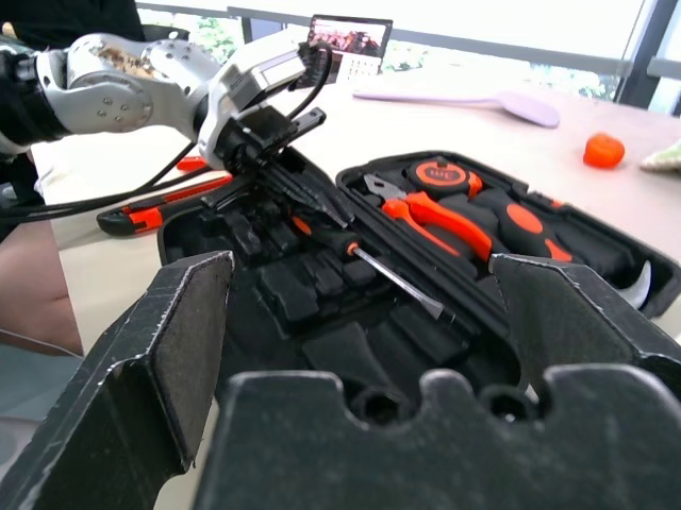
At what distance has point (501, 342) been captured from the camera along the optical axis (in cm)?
21.6

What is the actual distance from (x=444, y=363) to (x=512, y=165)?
314 mm

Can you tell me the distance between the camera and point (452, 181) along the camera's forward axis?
368mm

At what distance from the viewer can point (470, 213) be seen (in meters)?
0.322

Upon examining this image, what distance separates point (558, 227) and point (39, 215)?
16.71 inches

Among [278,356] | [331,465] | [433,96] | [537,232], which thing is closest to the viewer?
[331,465]

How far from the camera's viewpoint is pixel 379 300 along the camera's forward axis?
26.1cm

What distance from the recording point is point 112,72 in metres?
0.273

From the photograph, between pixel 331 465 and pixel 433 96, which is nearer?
pixel 331 465

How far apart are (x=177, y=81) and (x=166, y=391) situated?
281 millimetres

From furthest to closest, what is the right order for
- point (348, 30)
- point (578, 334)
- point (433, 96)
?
point (348, 30)
point (433, 96)
point (578, 334)

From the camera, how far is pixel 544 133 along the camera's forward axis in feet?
1.777

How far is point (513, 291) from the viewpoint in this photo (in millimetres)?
92

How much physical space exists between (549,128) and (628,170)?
0.459 ft

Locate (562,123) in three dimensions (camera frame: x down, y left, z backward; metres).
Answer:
(-0.181, -0.314, -0.576)

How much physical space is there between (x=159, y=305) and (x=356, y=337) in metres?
0.166

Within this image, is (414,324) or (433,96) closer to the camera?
(414,324)

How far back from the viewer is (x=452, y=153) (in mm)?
417

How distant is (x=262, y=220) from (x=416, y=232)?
0.361ft

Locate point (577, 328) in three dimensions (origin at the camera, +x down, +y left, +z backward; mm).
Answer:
(12, -40, -68)

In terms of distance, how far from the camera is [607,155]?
0.447 metres

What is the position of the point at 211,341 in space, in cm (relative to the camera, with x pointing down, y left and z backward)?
(1.8, 2.5, -8.4)

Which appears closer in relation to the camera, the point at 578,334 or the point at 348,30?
the point at 578,334
